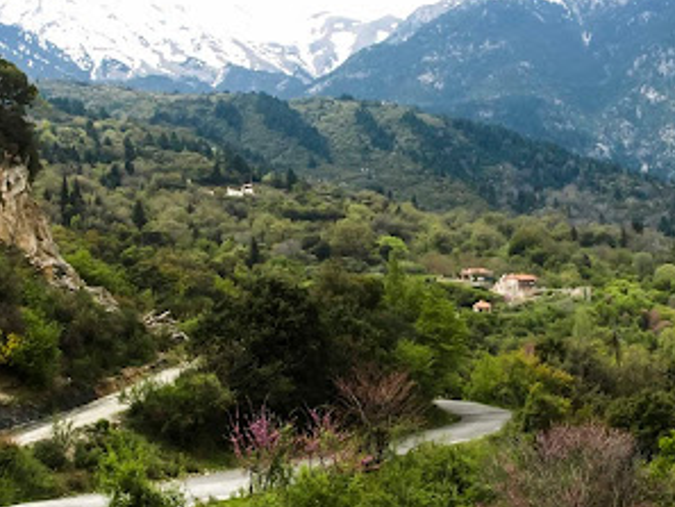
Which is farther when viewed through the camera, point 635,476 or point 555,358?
point 555,358

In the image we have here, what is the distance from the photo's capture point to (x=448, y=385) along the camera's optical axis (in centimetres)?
4161

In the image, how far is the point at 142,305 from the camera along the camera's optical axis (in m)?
44.2

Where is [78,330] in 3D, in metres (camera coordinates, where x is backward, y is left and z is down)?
(-32.13, 9.16, 2.81)

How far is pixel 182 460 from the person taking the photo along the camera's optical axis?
2547 centimetres

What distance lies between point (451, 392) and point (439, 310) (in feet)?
31.1

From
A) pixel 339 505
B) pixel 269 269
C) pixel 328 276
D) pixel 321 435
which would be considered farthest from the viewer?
pixel 269 269

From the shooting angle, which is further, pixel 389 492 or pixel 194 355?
pixel 194 355

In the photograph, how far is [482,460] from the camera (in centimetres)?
2380

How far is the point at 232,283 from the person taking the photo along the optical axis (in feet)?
196

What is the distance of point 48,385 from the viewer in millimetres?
28066

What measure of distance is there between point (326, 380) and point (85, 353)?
8871 millimetres

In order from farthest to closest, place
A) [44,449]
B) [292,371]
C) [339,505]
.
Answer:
1. [292,371]
2. [44,449]
3. [339,505]

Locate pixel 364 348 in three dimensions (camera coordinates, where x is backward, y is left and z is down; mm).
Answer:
(-30294, -1011, 3368)

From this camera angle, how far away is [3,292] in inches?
1142

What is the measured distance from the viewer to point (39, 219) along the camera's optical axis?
38.9 m

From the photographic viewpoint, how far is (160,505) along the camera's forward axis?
13.1 meters

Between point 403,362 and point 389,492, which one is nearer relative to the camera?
point 389,492

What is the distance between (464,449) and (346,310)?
7.47m

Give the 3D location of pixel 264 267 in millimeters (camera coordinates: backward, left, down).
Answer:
(-75732, 6071, 1248)

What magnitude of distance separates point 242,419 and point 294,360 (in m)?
2.82

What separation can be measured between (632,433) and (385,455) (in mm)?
8160

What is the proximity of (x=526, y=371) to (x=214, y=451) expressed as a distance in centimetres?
1577
